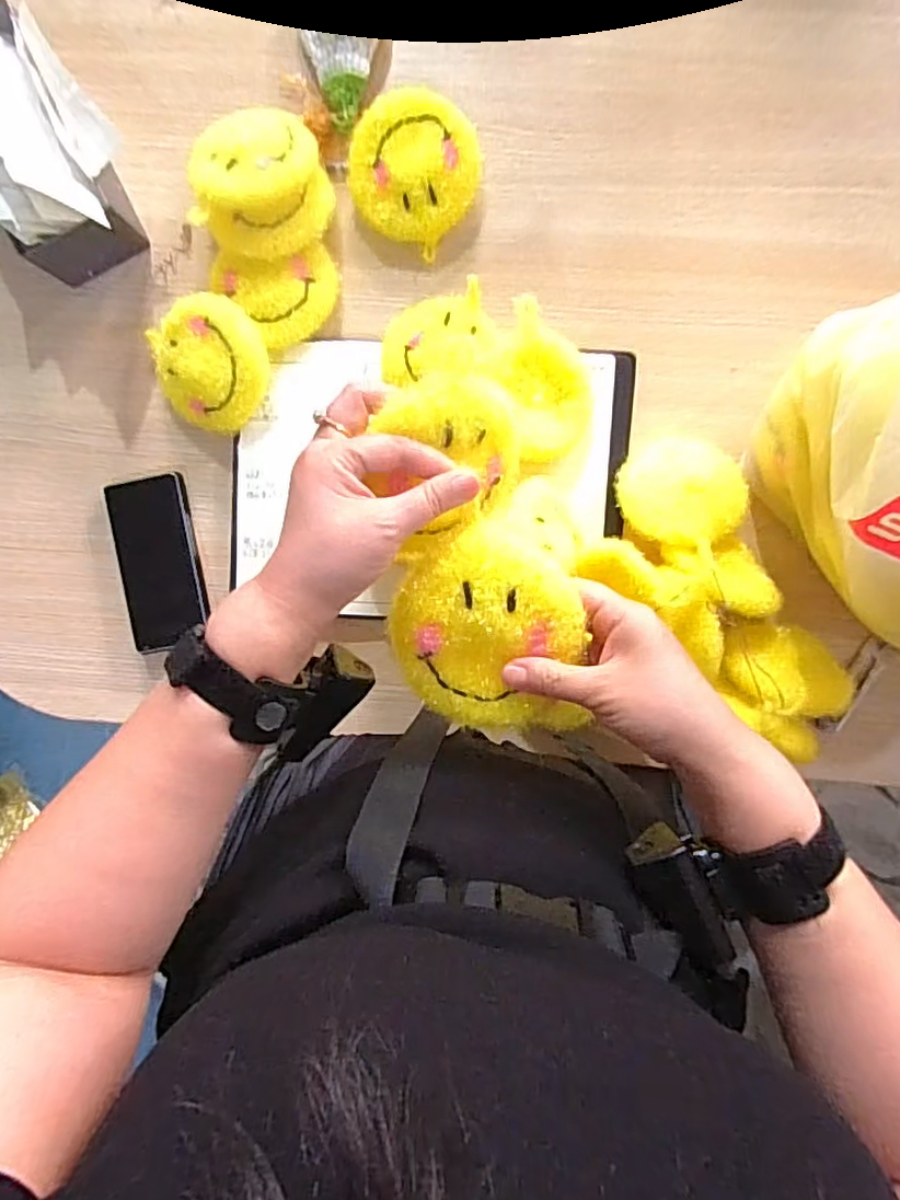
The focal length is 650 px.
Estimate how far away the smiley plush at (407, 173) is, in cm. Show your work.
Opposite edges: (426, 88), (426, 261)
Physical size parallel to the image plane ≈ 15.2 cm
Size in the image = 261 − 88 = 173 px
Distance = focal length × physical size ÷ size in the image = 650 × 15.2 ÷ 173 = 57.1 cm
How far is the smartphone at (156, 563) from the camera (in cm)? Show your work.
Opposite edges: (140, 478), (173, 645)
Physical size parallel to the image plane ≈ 16.2 cm
Size in the image = √((173 − 140)² + (645 − 478)²) = 170 px
Distance = focal length × physical size ÷ size in the image = 650 × 16.2 ÷ 170 = 61.9 cm
